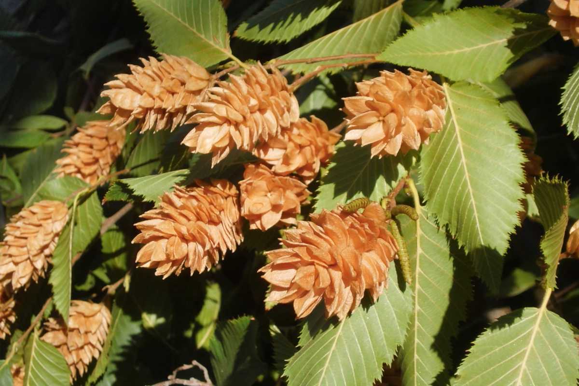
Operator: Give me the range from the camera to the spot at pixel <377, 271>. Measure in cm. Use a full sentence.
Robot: The spot at pixel <377, 271> has a depth from the camera of 22.7 cm.
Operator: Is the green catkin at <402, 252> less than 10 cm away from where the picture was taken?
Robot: Nope
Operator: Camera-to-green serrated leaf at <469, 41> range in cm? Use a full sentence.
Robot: The green serrated leaf at <469, 41> sits 26.4 cm from the camera.
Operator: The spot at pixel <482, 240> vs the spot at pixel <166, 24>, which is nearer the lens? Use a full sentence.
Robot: Of the spot at pixel <482, 240> and the spot at pixel <166, 24>, the one in front from the camera's view is the spot at pixel <482, 240>.
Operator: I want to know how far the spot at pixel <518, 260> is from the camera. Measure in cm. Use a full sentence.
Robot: The distance from the camera to the spot at pixel <518, 260> is 32.7 cm.
